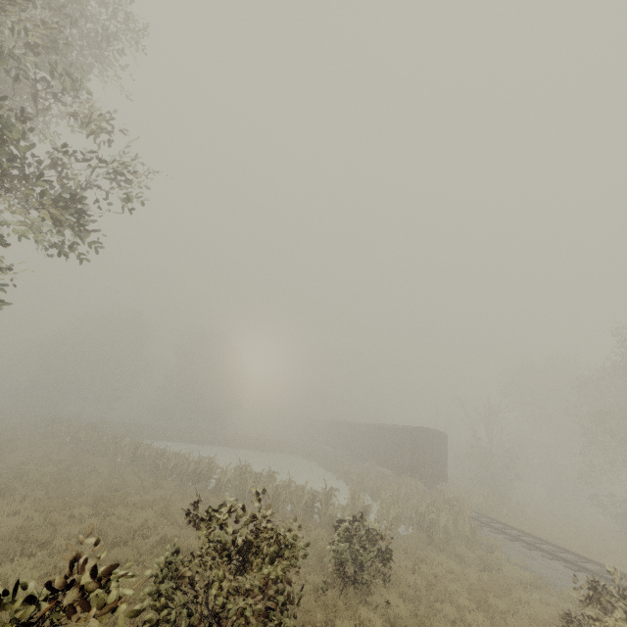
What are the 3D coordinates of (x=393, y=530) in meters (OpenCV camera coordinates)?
(4.03, 10.96, 15.83)

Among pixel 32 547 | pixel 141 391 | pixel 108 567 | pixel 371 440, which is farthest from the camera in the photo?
pixel 141 391

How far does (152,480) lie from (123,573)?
16210 mm

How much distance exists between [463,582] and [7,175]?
629 inches

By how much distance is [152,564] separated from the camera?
8.97m

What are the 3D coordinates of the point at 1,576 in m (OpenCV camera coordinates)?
(-7.11, 6.00, 7.15)

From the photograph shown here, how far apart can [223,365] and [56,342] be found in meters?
25.5

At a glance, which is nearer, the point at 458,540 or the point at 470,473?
the point at 458,540

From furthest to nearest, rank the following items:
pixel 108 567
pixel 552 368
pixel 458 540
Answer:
1. pixel 552 368
2. pixel 458 540
3. pixel 108 567

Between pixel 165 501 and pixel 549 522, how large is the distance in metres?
25.7

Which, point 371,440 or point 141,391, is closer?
point 371,440

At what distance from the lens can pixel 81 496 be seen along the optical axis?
1338 cm

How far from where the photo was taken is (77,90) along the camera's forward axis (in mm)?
6609

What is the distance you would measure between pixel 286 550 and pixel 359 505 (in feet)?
40.5

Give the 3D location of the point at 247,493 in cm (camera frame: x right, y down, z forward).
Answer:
(-351, 953, 1662)

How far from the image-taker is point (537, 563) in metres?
13.1

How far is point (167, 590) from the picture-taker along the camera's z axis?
5.11 meters

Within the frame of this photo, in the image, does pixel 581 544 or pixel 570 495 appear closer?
pixel 581 544

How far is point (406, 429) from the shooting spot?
26.2m

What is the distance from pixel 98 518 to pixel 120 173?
1173cm
